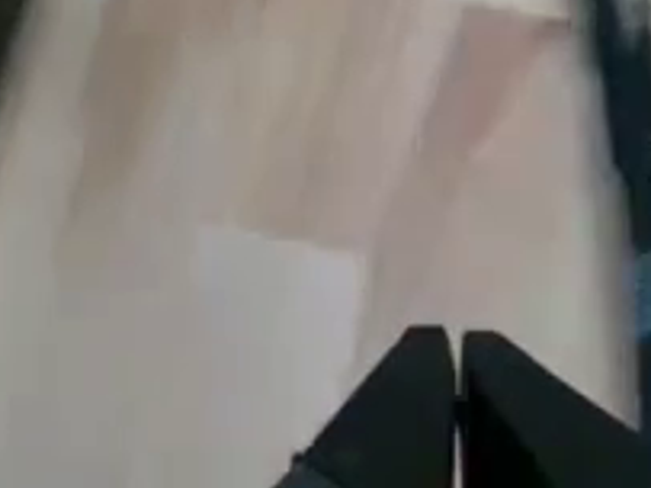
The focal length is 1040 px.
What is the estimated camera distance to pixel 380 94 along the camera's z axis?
25.7 centimetres

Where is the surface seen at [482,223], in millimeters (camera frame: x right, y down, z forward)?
(38, -5, 251)

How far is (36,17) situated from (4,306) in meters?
0.07

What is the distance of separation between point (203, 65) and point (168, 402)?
8.2cm

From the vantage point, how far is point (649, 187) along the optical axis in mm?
256

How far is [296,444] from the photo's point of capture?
0.770 ft

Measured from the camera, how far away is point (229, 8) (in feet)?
0.85

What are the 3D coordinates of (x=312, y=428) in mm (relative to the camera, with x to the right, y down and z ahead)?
(-3, 41, 236)

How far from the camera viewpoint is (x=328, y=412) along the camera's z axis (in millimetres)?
237

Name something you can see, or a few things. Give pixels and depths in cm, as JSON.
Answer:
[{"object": "pen", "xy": [642, 235], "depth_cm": 25.2}]

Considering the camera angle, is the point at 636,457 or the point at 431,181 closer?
the point at 636,457

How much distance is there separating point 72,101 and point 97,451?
0.271ft

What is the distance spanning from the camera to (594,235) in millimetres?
252

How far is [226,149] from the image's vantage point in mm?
251

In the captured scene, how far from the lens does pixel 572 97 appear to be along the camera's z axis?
261 millimetres

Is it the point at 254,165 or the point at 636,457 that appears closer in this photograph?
the point at 636,457

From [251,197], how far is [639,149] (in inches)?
3.84
